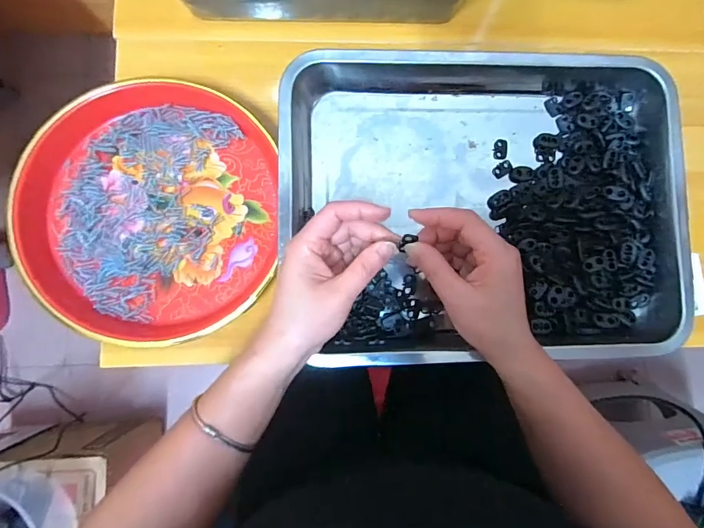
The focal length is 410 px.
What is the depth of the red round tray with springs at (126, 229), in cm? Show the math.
Edge pixels: (6, 212), (278, 212)
True span ~ 22.9 cm
Span in the image = 278 - 6 = 272 px
Depth = focal length * true span / span in the image = 410 * 22.9 / 272 = 34.5 cm
